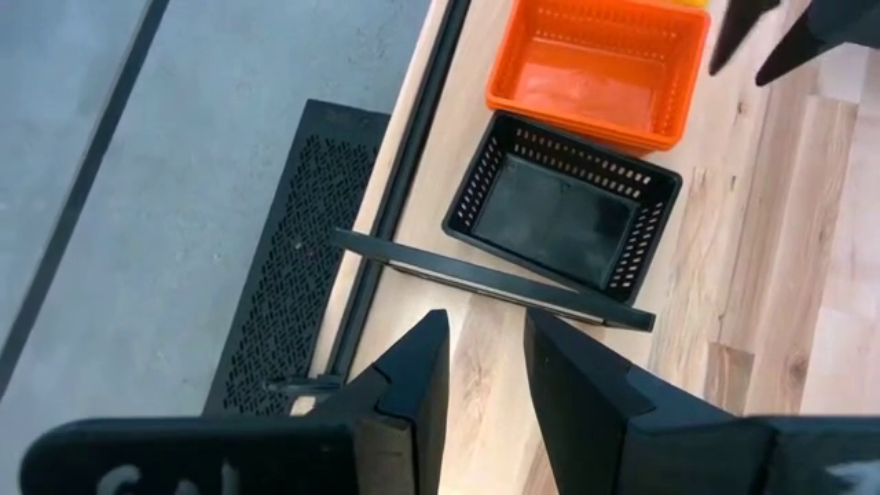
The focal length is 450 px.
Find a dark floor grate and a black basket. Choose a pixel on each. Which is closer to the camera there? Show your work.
Dark floor grate: at (322, 186), depth ≈ 79.3 cm
Black basket: at (564, 204), depth ≈ 40.4 cm
Compare the depths: 40.4 < 79.3
Closer: black basket
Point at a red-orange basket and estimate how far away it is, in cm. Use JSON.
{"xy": [597, 61], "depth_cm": 41.5}
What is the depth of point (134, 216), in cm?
150.7
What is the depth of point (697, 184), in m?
0.44
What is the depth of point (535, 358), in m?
0.10
